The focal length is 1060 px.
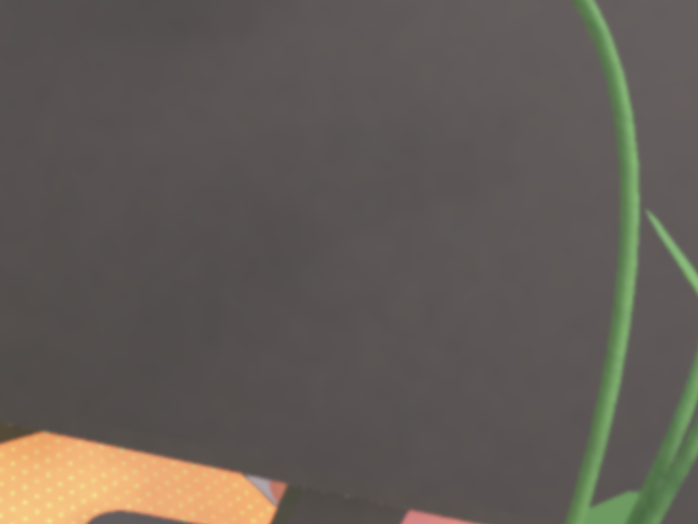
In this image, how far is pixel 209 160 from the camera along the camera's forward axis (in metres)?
0.41

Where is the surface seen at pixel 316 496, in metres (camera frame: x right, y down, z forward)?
(-0.016, 0.112, 0.504)

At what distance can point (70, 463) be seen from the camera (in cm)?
62.6

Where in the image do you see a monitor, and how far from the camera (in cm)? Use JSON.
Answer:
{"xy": [400, 217], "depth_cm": 42.9}

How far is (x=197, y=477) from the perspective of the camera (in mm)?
657

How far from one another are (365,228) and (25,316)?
0.14 metres

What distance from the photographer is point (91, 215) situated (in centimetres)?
41.1

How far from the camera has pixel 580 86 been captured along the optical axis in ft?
1.35

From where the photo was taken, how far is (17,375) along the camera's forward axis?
440 mm

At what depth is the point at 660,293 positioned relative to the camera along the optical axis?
0.46 metres

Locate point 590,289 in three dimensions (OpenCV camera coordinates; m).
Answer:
(0.105, 0.012, 0.457)

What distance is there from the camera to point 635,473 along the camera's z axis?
512mm
